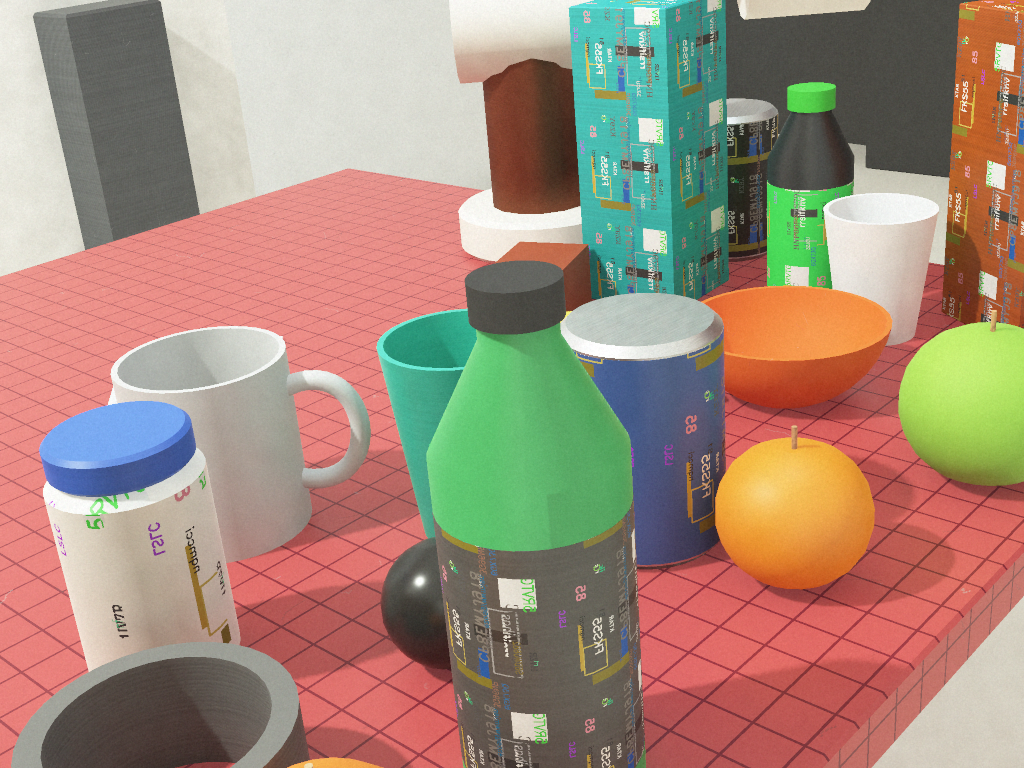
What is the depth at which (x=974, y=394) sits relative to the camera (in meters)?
0.585

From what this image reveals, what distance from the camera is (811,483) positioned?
0.525 metres

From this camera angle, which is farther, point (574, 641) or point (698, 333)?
point (698, 333)

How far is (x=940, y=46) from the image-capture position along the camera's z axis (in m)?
3.368

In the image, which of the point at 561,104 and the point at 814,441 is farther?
the point at 561,104

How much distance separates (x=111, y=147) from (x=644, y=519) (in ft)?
4.295

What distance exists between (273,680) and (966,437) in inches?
13.27

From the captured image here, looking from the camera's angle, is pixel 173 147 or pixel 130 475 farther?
pixel 173 147

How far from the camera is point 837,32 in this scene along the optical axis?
12.544ft

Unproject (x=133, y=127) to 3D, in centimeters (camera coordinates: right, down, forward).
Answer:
(-50.4, -34.1, 169.2)

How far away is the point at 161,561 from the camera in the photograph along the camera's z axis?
0.491 metres

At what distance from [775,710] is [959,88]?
454 millimetres

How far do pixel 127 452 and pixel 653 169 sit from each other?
46.4 cm

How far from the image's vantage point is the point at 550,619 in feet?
1.295

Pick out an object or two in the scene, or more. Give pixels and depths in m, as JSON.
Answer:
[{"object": "box", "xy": [652, 144], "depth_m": 0.833}, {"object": "bottle", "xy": [536, 540], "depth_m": 0.383}]

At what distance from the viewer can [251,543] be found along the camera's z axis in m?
0.615

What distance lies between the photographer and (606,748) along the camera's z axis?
0.422 m

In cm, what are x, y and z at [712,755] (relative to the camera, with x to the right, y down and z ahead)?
(7.3, 13.5, 46.2)
